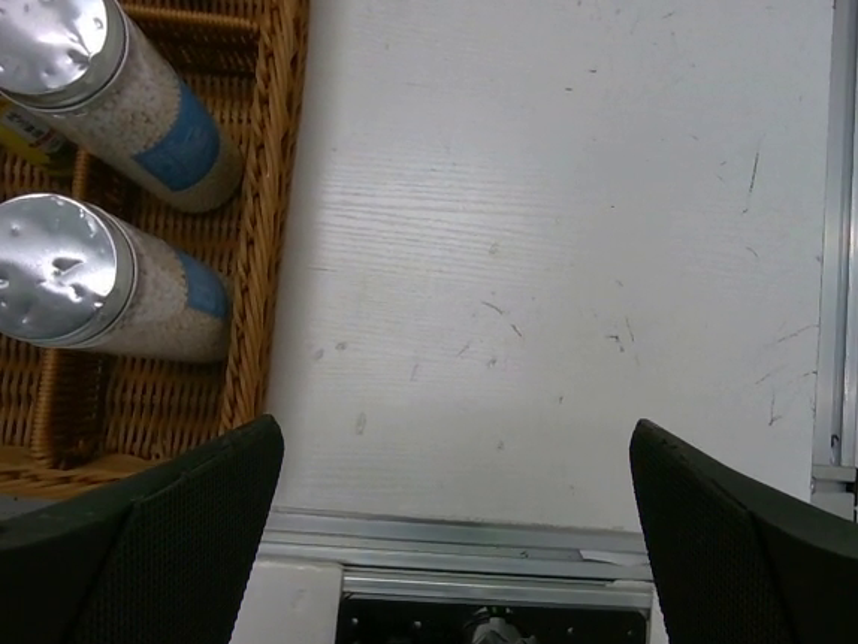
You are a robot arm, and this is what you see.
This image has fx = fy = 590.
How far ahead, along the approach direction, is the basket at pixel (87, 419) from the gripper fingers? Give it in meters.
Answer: 0.110 meters.
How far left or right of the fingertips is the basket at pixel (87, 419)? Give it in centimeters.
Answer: Left by 22.6 centimeters.
